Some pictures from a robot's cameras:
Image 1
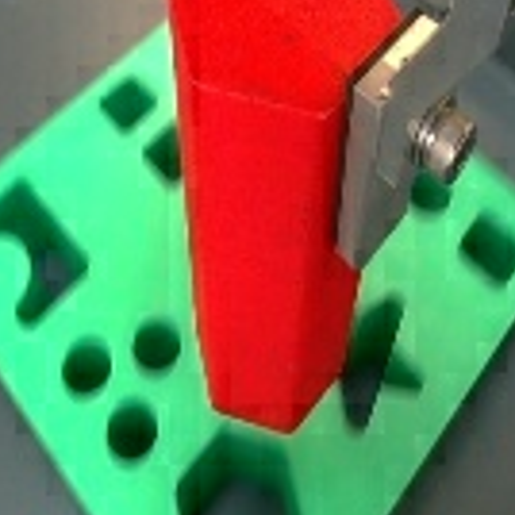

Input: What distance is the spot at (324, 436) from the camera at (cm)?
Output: 25.1 centimetres
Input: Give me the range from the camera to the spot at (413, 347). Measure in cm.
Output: 26.9 centimetres
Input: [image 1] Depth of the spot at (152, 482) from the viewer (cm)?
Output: 24.1 centimetres
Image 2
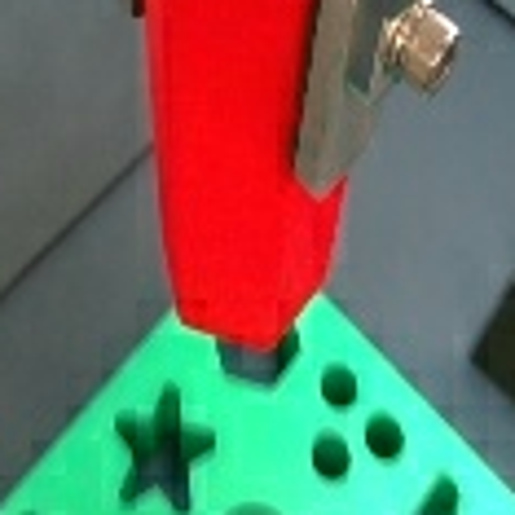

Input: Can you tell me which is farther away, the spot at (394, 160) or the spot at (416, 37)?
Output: The spot at (394, 160)
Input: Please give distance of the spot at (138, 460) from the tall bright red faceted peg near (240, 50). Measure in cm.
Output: 32.9 centimetres
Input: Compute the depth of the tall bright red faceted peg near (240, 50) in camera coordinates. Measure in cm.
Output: 11.9 centimetres
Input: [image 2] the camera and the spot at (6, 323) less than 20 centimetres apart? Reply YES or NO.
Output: NO
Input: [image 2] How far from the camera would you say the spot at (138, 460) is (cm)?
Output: 41.8 centimetres
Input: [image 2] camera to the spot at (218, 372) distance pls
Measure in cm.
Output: 39.6 centimetres
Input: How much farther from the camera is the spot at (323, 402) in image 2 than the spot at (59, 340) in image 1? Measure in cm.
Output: 12.6 centimetres
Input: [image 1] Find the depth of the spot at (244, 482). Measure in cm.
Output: 28.8 centimetres
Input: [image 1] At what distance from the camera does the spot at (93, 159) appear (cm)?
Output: 31.3 centimetres
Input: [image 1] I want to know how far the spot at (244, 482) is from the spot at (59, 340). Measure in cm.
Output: 10.1 centimetres
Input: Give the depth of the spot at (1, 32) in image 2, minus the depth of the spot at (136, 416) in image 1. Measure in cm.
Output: 17.2 centimetres
